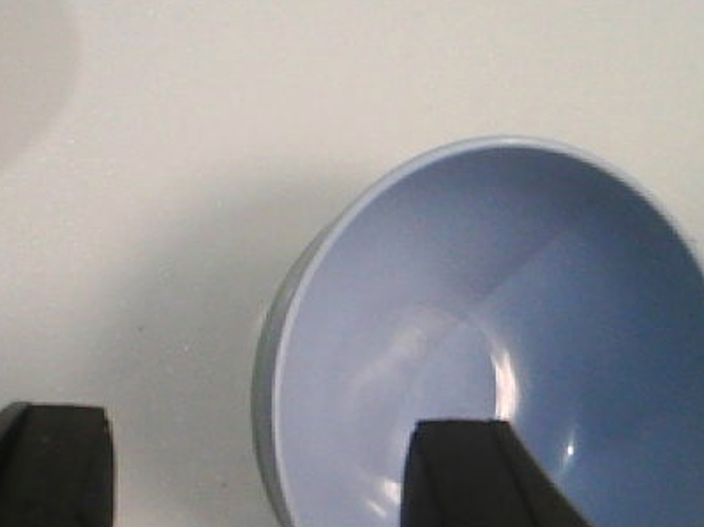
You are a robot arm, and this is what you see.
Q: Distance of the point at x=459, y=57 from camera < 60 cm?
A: Yes.
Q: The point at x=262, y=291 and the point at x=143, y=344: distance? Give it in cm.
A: Just about 4.2 cm.
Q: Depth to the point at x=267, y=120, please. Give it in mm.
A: Estimated at 292 mm.
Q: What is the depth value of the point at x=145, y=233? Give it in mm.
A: It's 280 mm away.
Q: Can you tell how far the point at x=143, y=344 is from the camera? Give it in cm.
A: It's about 27.4 cm away.
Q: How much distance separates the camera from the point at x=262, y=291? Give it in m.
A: I'd say 0.283 m.
